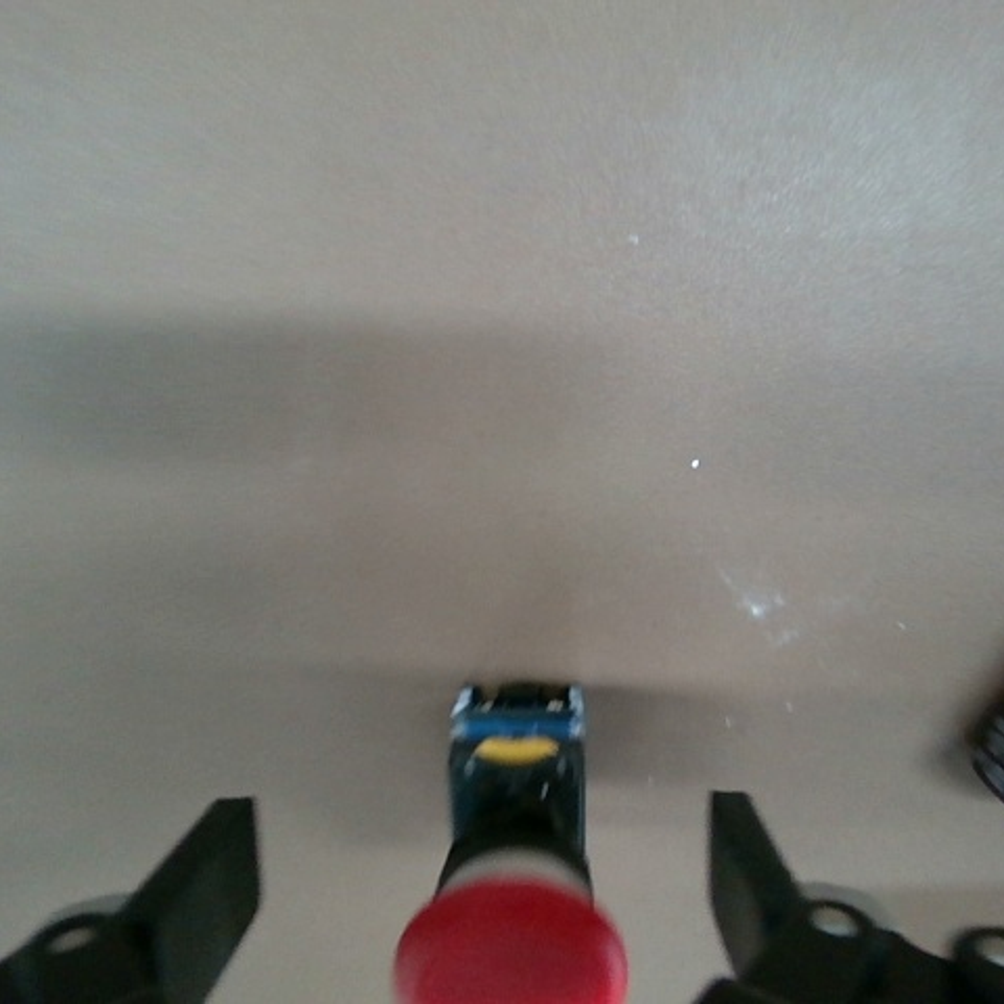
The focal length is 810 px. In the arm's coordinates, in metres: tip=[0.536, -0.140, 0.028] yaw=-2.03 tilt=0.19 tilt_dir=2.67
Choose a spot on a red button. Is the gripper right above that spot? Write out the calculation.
Red button: at (513, 942)
Where the gripper would land: (486, 817)
Error right in the picture ≈ 0.007 m
Error up in the picture ≈ 0.002 m
Picture right, in the arm's axes = (cos(yaw), sin(yaw)) = (cos(-2.03), sin(-2.03)) = (-0.443, -0.896)
Picture up, in the arm's axes = (-sin(yaw), cos(yaw)) = (0.896, -0.443)
Move = error right × picture right + error up × picture up = 0.007 × (-0.443, -0.896) + 0.002 × (0.896, -0.443) = (-0.001, -0.007) m
Goal = tip + move = (0.536, -0.140) + (-0.001, -0.007) = (0.535, -0.147) m
Distance to move = √((-0.001)² + (-0.007)²) = 0.007 m
Lined up (within 0.02 m)? 0.007 < 0.02, so yes
